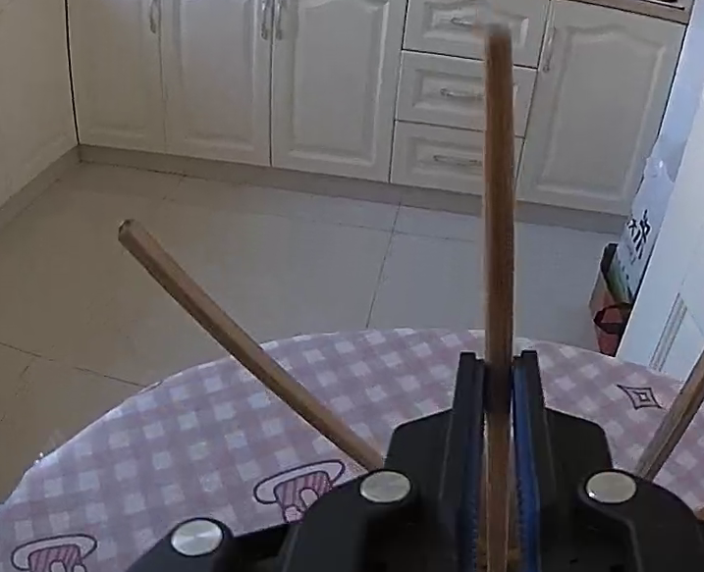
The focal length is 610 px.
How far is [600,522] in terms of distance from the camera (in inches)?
2.82

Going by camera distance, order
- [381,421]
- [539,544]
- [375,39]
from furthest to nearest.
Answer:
[375,39] → [381,421] → [539,544]

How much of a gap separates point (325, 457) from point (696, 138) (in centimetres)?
69.8

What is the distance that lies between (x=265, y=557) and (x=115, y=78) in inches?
84.03

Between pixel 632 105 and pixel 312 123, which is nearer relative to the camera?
pixel 632 105

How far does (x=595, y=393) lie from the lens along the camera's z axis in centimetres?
38.3

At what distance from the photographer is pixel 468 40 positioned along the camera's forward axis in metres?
1.596

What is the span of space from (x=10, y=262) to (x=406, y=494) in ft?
6.134

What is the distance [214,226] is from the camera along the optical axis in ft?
5.974

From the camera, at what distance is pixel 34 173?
187.7cm

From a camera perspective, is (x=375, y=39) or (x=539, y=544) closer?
(x=539, y=544)

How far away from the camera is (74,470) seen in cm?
32.6

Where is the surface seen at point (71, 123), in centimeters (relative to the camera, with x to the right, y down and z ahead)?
(-106.7, -55.1, 201.9)

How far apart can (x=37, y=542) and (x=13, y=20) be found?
1.790m

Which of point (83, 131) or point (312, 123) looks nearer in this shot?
point (312, 123)

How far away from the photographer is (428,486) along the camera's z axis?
8.5 centimetres

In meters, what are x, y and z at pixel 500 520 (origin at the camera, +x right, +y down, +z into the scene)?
(0.029, 0.051, 0.121)

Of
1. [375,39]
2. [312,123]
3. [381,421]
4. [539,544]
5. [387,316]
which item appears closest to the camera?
[539,544]

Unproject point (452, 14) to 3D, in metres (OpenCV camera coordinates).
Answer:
(0.258, -0.759, 1.563)

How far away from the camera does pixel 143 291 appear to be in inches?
61.44

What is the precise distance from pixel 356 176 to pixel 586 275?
78.9 cm

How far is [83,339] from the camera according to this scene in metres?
1.408

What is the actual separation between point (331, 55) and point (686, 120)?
103.7 centimetres
